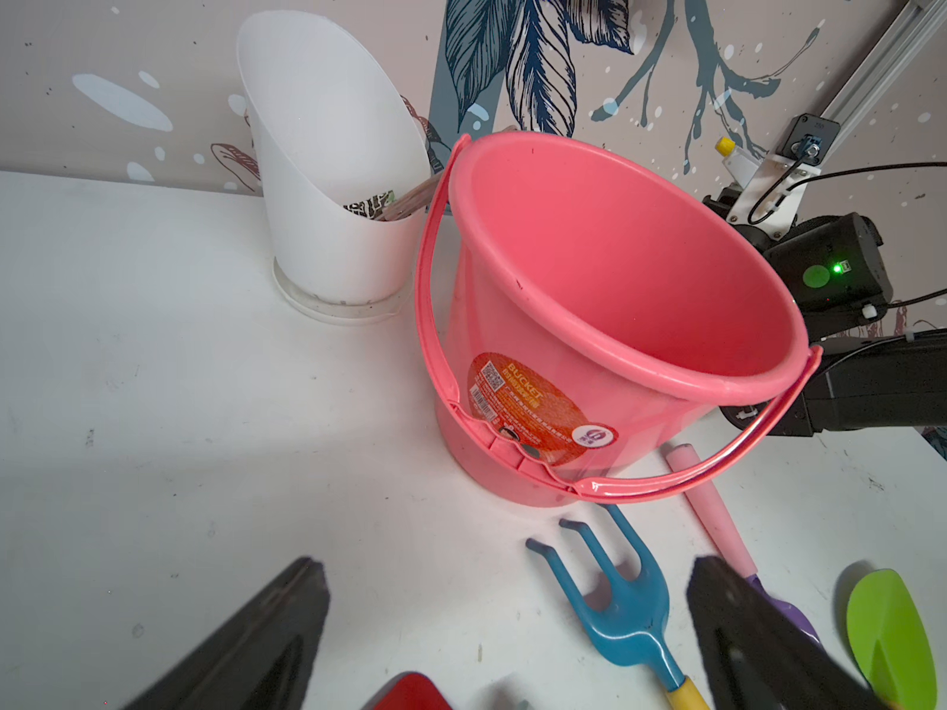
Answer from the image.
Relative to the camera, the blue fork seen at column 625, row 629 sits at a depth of 24 centimeters.
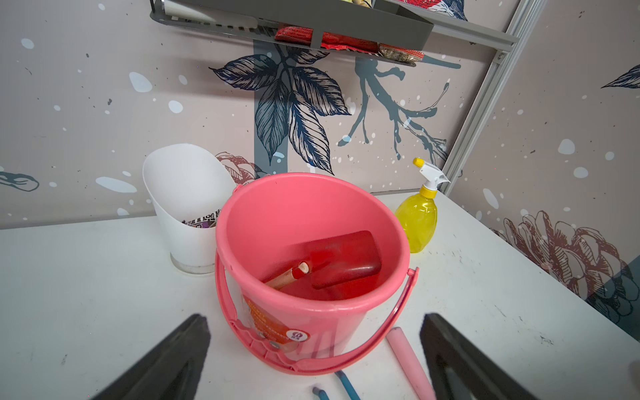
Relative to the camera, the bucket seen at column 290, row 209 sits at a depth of 34 centimeters.
